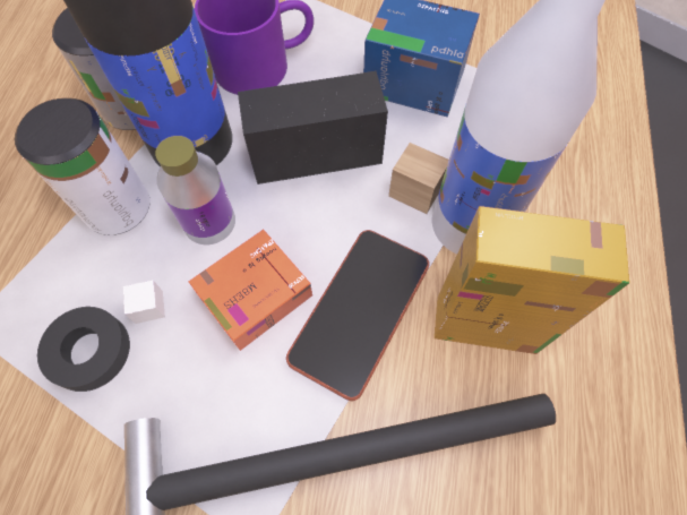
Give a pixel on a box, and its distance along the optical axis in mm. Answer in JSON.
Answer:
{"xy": [251, 289], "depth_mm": 431}

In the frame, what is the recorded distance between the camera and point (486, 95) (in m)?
0.319

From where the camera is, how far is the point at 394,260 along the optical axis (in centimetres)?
46.7

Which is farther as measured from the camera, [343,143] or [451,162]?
[343,143]

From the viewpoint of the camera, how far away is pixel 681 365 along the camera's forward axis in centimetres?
132.8

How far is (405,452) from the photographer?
1.258 ft

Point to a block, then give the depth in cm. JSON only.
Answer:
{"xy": [144, 301], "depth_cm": 43.2}

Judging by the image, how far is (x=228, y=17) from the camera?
1.845ft

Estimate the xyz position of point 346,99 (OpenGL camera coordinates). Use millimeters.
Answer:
(3, 144, -461)

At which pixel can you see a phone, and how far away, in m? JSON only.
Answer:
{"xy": [358, 315], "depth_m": 0.445}

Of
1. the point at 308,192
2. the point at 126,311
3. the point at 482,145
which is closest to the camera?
the point at 482,145

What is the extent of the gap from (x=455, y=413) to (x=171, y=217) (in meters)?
0.321

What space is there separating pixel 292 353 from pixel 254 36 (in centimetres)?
31.1

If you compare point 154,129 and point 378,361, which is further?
point 154,129

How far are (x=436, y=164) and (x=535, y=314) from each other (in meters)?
0.174

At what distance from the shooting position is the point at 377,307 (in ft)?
1.469

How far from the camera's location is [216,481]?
1.217 feet

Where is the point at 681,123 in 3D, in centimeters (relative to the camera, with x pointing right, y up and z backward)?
(111.1, 43.8, -167.3)

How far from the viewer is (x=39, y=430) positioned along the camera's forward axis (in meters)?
0.414

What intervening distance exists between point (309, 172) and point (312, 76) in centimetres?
13.7
